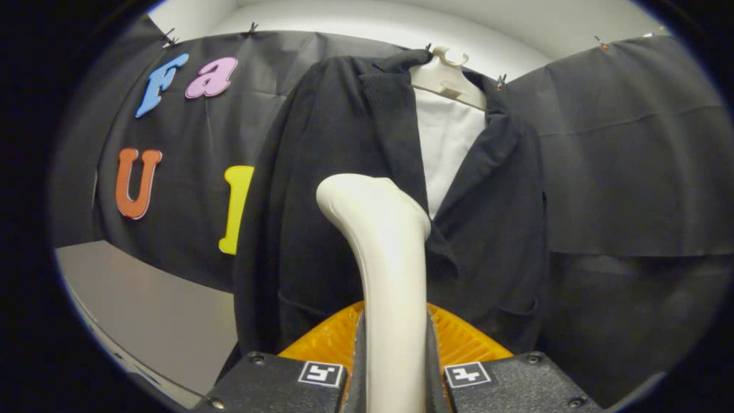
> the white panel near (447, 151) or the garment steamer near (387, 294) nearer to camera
That's the garment steamer.
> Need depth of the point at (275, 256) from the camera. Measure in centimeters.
I'd estimate 24.0cm.
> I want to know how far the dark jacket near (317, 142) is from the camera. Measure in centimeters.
It's roughly 22.8cm from the lens.
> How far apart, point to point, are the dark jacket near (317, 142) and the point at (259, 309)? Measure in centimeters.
I get 22.5cm.
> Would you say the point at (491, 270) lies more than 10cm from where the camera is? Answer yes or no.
Yes.
